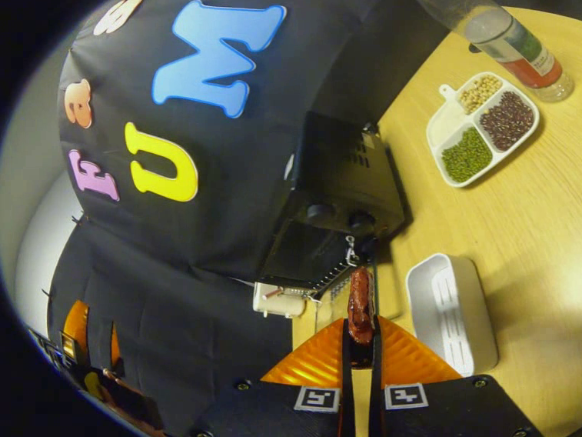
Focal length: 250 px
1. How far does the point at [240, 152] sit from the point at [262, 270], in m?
0.373
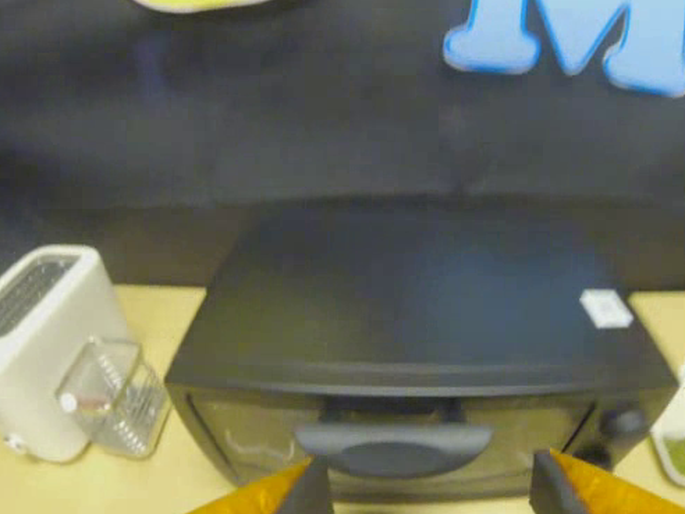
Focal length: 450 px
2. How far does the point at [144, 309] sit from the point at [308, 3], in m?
0.536
